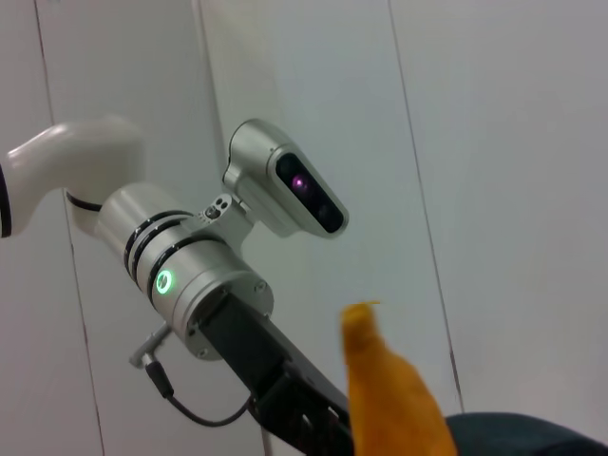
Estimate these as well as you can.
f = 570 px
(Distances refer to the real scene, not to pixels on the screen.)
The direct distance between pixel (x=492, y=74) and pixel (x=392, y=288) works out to 295 mm.
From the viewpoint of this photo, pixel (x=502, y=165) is 528 mm away.
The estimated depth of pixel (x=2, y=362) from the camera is 1088 mm.
